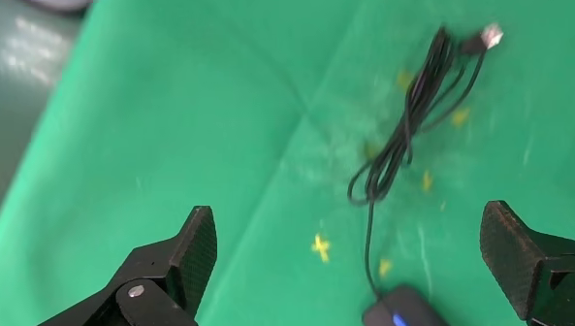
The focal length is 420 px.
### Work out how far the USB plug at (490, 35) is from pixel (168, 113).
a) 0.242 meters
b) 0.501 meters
a)

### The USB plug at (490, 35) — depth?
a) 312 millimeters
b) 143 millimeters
a)

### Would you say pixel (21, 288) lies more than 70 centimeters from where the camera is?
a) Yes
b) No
b)

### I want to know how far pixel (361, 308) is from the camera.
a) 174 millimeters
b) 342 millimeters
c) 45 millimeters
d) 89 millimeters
b)

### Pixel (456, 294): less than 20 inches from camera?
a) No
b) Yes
b)

